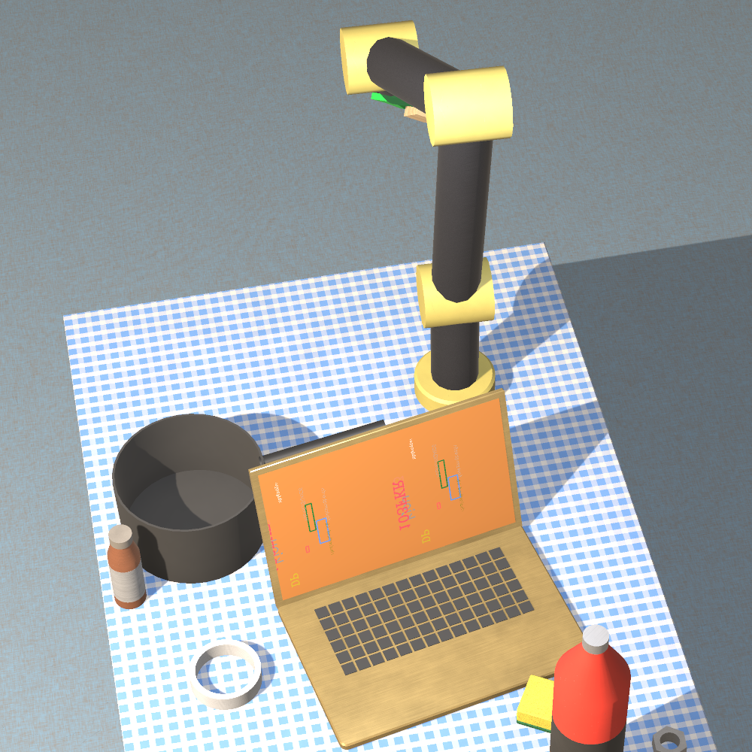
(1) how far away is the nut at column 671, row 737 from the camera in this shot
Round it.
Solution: approximately 10 ft
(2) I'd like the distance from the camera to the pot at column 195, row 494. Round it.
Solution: approximately 10 ft
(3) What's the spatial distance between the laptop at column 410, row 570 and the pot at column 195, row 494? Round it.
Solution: approximately 1 ft
